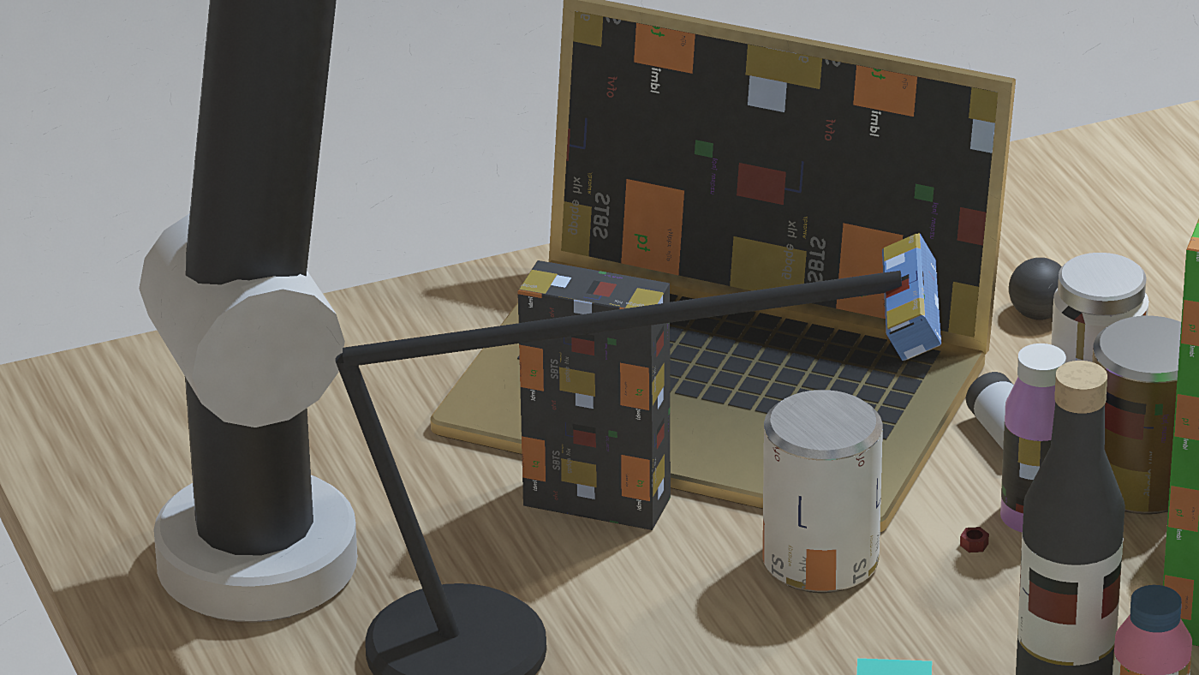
[request] Q: distance between the bottle at 1071,539 and the can at 1140,407? Roughly is fine.
[reply] Roughly 0.2 m
[request] Q: distance between the ball at 1034,287 and the surface at 257,66? Roughly is fine.
[reply] Roughly 0.7 m
[request] Q: distance between the box at 595,400 and the surface at 685,160? Roughly is fine.
[reply] Roughly 0.3 m
[request] Q: distance between the surface at 906,594 and the surface at 438,103? Roughly is fine.
[reply] Roughly 2.2 m
[request] Q: distance between the surface at 1184,16 and the surface at 190,84? Roughly is fine.
[reply] Roughly 1.1 m
[request] which of the bottle at 1071,539 and the ball at 1034,287 does the camera see from farther away
[reply] The ball
